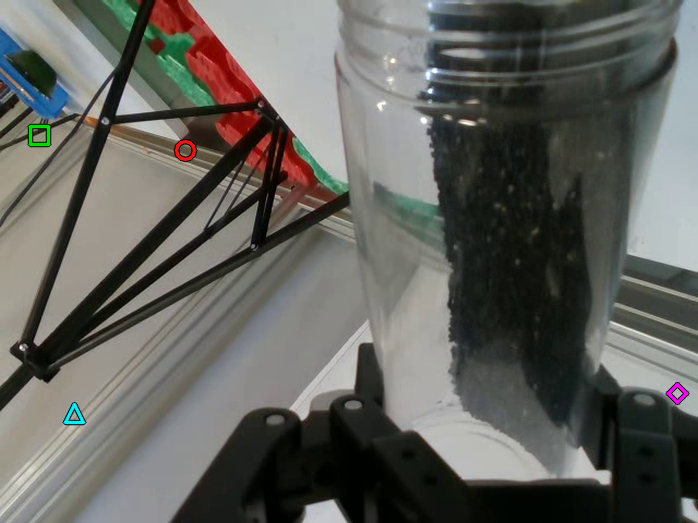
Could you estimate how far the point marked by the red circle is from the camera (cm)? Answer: About 158.2 centimeters.
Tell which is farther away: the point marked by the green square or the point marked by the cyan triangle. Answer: The point marked by the green square.
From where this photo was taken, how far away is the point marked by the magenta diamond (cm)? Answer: About 59.0 centimeters.
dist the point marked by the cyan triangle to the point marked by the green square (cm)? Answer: About 164.6 centimeters.
